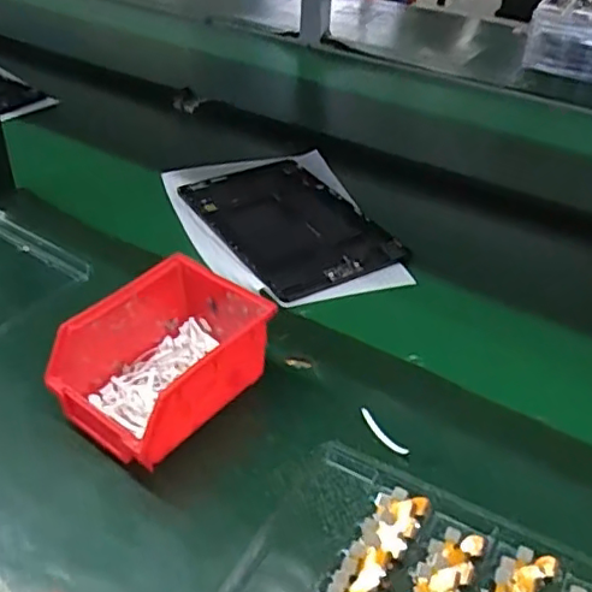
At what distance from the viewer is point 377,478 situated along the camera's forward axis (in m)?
0.48

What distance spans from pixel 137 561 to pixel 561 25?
1158mm

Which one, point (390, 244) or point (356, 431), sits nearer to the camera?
point (356, 431)

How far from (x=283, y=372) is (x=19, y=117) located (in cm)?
64.6

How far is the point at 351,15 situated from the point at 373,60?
518 millimetres

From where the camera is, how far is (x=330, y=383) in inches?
21.52

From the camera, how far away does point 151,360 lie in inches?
21.61

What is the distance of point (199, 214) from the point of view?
0.75 m

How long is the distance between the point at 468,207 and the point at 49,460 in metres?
0.57

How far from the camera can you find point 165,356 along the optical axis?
1.823 ft

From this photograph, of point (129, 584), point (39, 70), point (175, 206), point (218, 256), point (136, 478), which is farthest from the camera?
point (39, 70)

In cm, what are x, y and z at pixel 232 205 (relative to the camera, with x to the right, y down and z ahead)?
(-7.2, -10.4, 78.0)

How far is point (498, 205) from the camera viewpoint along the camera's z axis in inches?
32.07

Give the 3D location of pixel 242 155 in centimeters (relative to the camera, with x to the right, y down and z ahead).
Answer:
(-6.9, -18.0, 87.9)

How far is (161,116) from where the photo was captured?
1015 mm

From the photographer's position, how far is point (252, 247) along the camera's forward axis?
71.4cm

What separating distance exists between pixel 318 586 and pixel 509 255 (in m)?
0.52

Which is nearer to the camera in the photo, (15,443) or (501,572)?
(501,572)

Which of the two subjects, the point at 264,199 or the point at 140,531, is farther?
the point at 264,199

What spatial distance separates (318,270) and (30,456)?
31.6cm

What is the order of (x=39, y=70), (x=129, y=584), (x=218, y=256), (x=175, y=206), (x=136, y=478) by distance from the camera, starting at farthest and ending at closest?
(x=39, y=70) → (x=175, y=206) → (x=218, y=256) → (x=136, y=478) → (x=129, y=584)

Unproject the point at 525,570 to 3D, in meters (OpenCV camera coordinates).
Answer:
(0.140, 0.168, 0.419)

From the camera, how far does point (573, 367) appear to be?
24.25 inches
